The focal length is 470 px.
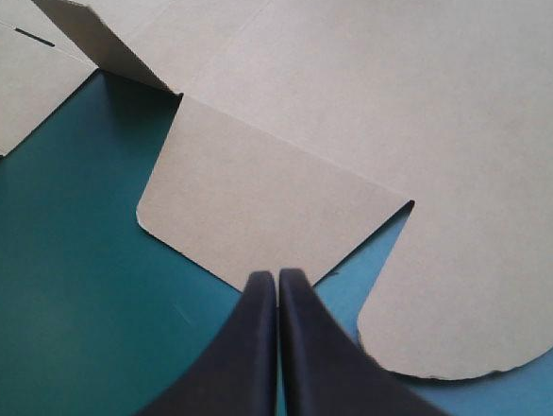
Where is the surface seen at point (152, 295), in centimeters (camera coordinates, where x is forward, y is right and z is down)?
(27.6, -7.3, 5.1)

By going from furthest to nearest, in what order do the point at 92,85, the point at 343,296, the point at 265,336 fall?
the point at 92,85 → the point at 343,296 → the point at 265,336

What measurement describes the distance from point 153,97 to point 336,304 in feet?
0.690

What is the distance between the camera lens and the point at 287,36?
1.218ft

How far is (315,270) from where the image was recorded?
10.68 inches

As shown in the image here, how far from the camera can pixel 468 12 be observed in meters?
0.360

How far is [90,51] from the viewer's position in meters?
0.356

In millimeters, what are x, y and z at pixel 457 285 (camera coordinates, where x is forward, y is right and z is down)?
(258, 98, 41)

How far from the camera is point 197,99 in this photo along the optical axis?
34.9cm

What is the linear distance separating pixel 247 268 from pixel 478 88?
0.201 metres

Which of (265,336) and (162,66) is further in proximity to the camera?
(162,66)

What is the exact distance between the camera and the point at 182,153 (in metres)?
0.325

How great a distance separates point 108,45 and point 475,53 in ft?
0.864

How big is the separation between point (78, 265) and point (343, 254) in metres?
0.163

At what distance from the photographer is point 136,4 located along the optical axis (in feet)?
1.361

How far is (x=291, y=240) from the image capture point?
0.283 metres

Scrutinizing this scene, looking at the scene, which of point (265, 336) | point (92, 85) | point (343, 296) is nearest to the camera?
point (265, 336)

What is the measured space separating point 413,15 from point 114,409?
34.1cm

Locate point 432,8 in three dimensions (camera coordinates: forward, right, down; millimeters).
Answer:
(367, 124, -159)

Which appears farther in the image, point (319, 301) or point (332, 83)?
point (332, 83)

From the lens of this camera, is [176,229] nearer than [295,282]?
No

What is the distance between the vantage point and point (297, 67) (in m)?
0.353

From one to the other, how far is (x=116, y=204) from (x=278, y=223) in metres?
0.111
